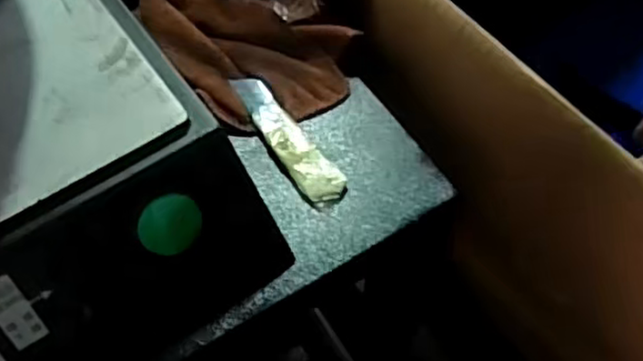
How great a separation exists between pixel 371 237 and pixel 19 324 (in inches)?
7.67

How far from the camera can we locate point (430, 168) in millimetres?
428

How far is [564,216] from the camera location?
421mm

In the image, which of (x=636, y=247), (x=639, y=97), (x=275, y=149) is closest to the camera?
(x=636, y=247)

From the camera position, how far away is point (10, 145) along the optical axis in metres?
0.34

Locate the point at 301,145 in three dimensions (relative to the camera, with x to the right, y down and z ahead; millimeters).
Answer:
(-12, -22, 432)

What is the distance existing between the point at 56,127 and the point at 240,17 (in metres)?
0.17

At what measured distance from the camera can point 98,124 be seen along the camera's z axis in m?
0.34

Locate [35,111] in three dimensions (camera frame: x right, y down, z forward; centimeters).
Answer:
(-14.2, -3.4, 34.4)

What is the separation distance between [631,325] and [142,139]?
305 millimetres

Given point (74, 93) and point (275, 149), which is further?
point (275, 149)

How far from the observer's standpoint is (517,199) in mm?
447

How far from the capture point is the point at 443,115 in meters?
0.46

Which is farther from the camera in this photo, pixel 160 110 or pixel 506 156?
pixel 506 156

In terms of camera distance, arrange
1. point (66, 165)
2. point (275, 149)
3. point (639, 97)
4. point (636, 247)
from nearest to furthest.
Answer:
point (66, 165) → point (636, 247) → point (275, 149) → point (639, 97)

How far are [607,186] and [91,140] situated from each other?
0.27 meters

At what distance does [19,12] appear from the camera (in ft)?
1.25

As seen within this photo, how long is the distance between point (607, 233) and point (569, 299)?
2.78 inches

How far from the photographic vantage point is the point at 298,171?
0.42 metres

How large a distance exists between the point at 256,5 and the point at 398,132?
5.12 inches

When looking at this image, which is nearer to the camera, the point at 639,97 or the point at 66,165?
the point at 66,165

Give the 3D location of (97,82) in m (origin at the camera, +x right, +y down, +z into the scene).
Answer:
(-0.113, -0.049, 0.350)

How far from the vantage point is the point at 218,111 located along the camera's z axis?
0.44 meters
